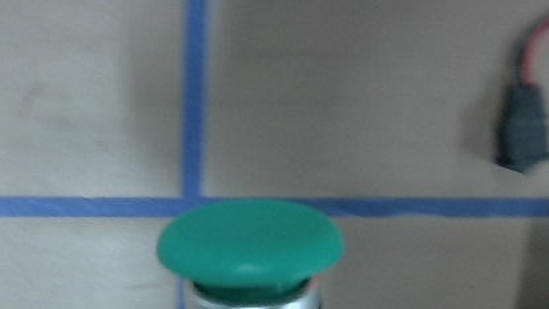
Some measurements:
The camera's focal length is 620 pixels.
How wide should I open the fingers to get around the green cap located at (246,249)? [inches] 1.7 in.
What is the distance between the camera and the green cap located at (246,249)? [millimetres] 133 mm.
